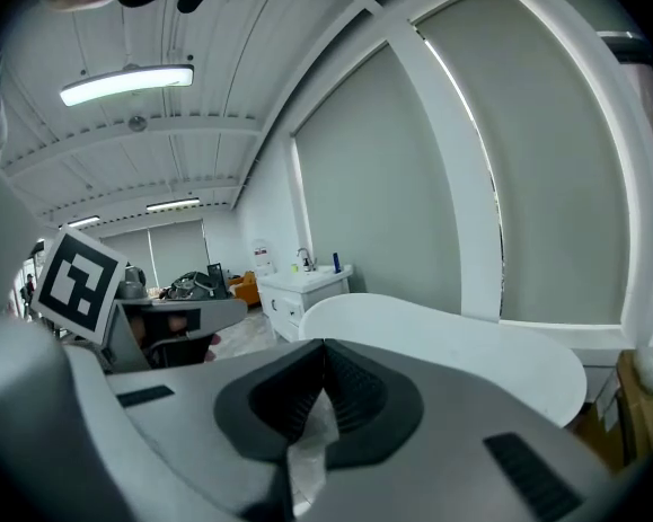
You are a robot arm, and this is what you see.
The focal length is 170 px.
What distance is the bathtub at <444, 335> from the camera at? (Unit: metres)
0.80
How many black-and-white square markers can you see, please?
One marker.
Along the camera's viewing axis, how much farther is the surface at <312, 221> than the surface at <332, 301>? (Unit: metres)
0.86
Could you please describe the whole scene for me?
This is a wide, fisheye view of a bright room with white walls, a white beamed ceiling and large windows covered by grey blinds. A smooth white rounded surface and a white cabinet with a sink and faucet stand near the windows, while a grey gripper with dark jaws fills the foreground. On the left there is a black-and-white square marker, with cluttered items and something orange farther back.
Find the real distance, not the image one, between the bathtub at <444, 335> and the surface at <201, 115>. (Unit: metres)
3.15
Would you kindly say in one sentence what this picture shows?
The picture shows a gripper's-eye view of a bright white room with a sink cabinet, a rounded white fixture and tall windows with their blinds drawn.
